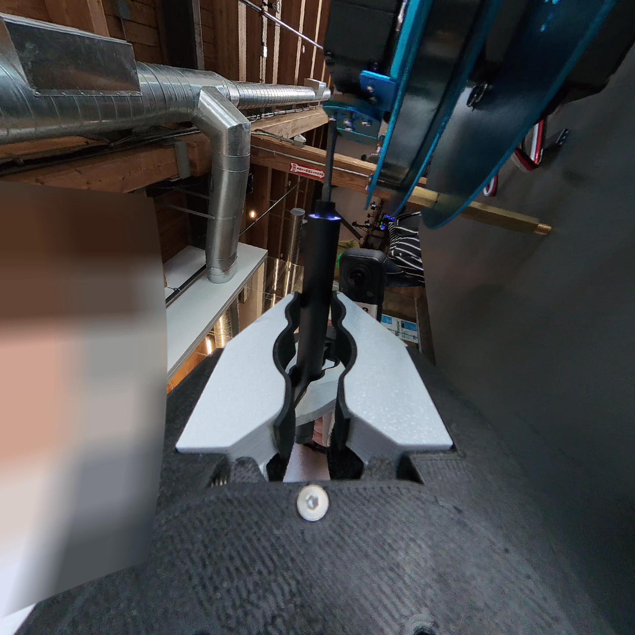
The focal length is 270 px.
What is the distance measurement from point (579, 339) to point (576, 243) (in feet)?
0.119

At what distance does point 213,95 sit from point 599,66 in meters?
3.086

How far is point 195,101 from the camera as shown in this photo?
7.267 ft

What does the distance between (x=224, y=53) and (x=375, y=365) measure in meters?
4.736

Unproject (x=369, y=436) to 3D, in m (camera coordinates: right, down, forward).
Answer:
(0.013, 0.030, 0.067)

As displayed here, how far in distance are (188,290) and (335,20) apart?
11.512 feet

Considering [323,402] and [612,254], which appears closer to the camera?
[612,254]

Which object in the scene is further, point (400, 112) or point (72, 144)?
point (72, 144)

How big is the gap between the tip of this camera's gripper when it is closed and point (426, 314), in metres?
3.586

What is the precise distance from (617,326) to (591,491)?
44 mm

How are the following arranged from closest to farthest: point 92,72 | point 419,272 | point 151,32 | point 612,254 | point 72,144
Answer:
point 612,254
point 419,272
point 92,72
point 72,144
point 151,32

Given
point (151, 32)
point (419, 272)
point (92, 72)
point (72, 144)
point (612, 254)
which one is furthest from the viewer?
point (151, 32)

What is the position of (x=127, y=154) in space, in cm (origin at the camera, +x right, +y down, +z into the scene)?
(-138.3, -118.3, 193.9)

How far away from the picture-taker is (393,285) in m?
2.155

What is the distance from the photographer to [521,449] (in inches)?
3.62

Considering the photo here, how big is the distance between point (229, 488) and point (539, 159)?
17.8 cm

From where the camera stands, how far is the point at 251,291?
4482 millimetres

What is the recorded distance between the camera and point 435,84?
63mm

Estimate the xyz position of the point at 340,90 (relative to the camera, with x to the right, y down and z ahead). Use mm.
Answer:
(8, -77, 91)

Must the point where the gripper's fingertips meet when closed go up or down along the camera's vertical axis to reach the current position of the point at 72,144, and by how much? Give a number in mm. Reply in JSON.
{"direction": "up", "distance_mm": 1156}

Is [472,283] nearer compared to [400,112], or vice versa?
[400,112]

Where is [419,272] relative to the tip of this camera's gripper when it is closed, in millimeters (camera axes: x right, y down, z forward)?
(459, -187, 1038)

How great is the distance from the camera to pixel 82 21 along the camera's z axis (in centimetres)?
170.7

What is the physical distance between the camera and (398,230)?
1306mm

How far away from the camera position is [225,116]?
2.327m

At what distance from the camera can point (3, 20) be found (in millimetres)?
1053

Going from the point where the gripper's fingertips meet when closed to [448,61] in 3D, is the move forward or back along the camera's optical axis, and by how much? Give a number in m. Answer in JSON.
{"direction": "back", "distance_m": 0.095}
